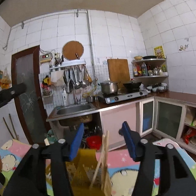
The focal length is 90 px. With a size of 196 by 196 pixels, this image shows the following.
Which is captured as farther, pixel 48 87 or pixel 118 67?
pixel 118 67

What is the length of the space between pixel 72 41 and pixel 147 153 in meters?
1.700

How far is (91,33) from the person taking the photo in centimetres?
141.1

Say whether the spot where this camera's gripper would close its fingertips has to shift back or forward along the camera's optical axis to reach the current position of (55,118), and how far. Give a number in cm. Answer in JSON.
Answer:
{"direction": "forward", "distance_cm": 76.8}

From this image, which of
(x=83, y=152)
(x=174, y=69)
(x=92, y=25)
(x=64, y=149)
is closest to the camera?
(x=64, y=149)

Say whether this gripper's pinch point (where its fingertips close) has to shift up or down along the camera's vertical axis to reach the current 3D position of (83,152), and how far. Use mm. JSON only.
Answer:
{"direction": "down", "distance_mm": 84}

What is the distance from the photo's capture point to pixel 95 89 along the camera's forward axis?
1.546 metres

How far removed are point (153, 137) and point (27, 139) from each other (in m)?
2.366

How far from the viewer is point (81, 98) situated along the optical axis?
4.851ft

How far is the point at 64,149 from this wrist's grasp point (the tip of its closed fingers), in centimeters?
7.0

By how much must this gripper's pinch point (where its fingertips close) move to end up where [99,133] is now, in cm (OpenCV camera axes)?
(1.0, 46.6, 110.9)

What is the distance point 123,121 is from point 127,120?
7.9 centimetres

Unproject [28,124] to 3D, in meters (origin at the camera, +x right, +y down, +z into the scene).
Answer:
(-1.316, 0.483, 1.335)

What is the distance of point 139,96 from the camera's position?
48.93 inches

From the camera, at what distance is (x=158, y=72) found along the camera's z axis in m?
1.418

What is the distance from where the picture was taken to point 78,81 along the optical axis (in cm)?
139.2

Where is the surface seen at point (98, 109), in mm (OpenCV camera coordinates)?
(6, 125, 1035)

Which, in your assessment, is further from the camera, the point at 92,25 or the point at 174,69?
the point at 92,25

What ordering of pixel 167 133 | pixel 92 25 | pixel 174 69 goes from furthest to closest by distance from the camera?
pixel 92 25 → pixel 174 69 → pixel 167 133

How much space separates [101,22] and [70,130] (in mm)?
2164

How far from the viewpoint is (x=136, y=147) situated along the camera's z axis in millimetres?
69

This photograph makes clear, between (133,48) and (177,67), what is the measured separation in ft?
3.328

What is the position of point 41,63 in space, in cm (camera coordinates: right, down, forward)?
(-94.2, -57.8, 126.7)

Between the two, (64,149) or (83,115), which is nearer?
(64,149)

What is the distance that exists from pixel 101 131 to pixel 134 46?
5.947ft

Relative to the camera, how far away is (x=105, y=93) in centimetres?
132.7

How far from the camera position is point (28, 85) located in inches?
49.75
